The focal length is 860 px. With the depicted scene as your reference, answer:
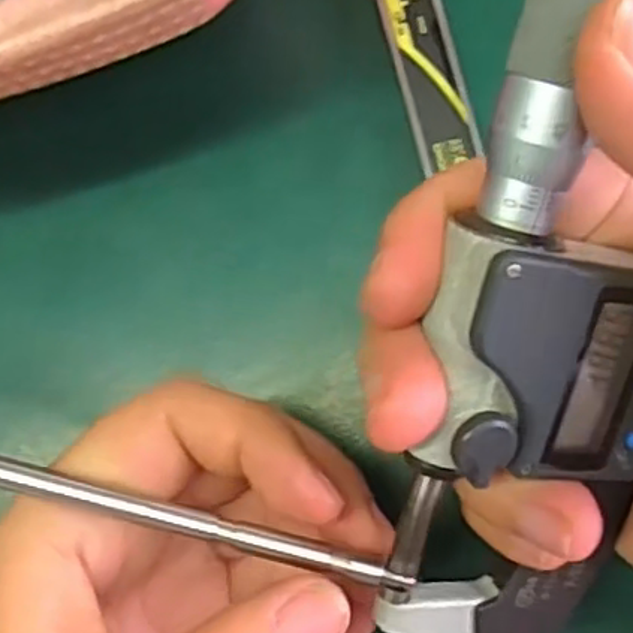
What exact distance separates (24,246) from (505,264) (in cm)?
16.5

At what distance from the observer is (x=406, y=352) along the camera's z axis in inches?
5.88

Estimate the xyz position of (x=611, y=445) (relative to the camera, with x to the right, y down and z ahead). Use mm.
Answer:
(55, 24, 158)

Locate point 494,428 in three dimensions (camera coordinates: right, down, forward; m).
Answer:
(0.031, 0.020, 0.148)

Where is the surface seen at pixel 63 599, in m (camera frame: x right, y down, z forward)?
(-0.049, 0.056, 0.171)

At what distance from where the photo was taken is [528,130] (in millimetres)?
137

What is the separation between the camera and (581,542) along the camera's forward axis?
0.149 metres

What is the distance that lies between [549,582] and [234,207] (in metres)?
0.130

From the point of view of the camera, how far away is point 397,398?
0.146m

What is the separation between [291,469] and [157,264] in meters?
0.095

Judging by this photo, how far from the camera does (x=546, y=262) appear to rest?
0.452ft

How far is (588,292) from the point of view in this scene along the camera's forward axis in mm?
142

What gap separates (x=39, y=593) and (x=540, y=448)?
0.329 ft

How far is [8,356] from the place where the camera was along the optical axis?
254 mm

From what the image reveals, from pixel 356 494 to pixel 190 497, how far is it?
0.127 ft

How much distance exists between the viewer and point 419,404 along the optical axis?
0.148 meters

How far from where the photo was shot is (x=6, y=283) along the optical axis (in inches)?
10.06
